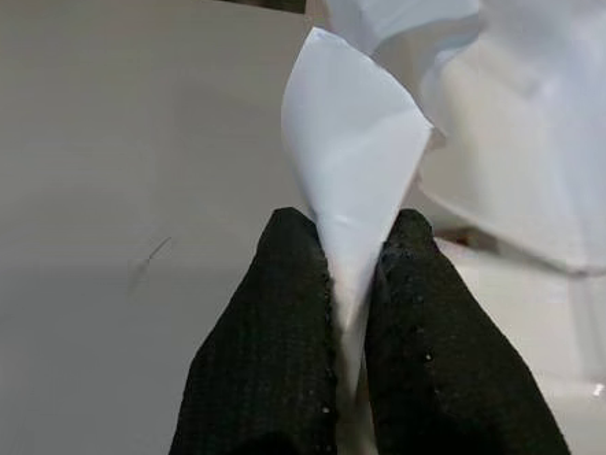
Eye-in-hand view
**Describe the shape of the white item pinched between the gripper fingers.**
It flares out above the fingers to a pointed top and narrows where it is pinched.

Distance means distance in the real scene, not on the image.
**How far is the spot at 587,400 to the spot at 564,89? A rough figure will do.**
Around 0.10 m.

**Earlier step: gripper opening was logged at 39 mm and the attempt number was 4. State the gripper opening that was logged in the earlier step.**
The gripper opening was logged at 39 mm.

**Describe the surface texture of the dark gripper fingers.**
Finely ribbed, with small specks

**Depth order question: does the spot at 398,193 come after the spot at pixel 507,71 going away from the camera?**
Nope.

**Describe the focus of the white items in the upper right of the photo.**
Blurry and out of focus

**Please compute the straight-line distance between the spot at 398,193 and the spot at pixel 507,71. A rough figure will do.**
Around 0.13 m.

